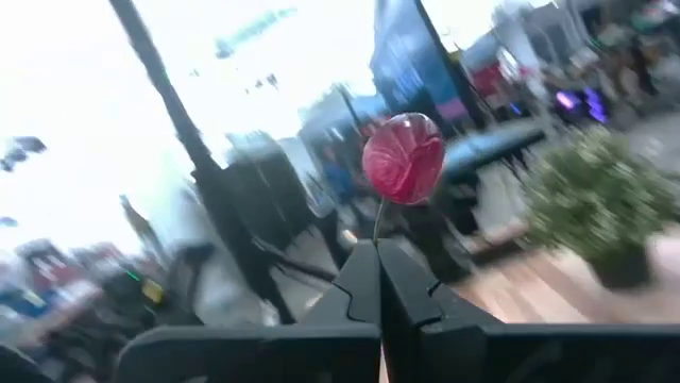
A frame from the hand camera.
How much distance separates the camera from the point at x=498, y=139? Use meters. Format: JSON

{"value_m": 1.144}

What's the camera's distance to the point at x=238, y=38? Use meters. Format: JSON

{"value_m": 3.756}

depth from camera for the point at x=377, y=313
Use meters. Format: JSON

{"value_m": 0.062}

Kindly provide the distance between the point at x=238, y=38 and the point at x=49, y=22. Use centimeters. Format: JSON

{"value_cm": 164.2}

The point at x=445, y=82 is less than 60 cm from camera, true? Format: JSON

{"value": false}

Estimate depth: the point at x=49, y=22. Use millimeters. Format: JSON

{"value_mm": 2598}

